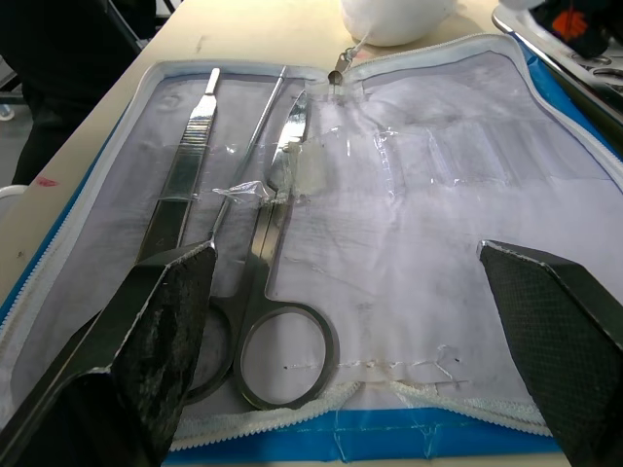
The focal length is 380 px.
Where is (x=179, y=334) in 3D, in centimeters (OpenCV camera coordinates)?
(-2.7, 2.1, 7.6)

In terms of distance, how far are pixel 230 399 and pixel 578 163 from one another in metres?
0.122

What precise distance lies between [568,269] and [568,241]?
0.126 feet

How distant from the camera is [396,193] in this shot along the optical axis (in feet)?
0.386

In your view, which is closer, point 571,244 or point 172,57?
point 571,244

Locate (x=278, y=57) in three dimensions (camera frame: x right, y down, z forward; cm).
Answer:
(-1.8, -9.3, 20.6)

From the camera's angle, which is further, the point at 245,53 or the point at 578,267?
the point at 245,53

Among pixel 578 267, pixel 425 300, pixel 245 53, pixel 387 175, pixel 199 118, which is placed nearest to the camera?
pixel 578 267

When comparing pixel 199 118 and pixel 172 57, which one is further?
pixel 172 57

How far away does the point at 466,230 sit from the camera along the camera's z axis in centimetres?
10.6

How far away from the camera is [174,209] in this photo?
120 millimetres

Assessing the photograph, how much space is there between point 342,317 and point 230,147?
80 millimetres

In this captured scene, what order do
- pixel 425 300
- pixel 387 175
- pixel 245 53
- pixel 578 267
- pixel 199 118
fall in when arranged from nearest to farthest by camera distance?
pixel 578 267, pixel 425 300, pixel 387 175, pixel 199 118, pixel 245 53

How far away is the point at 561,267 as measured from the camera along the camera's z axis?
7.1cm

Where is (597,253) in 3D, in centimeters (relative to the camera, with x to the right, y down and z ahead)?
(7.4, 0.6, 9.8)

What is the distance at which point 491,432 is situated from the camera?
7.5 cm

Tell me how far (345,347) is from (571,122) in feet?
0.378

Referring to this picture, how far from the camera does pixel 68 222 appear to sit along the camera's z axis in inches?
4.60

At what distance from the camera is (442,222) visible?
0.109 m

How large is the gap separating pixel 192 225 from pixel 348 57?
0.121 metres

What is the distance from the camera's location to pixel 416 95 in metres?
0.154

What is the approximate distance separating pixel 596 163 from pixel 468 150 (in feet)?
0.124

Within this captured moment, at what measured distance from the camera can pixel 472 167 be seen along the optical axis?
0.398ft
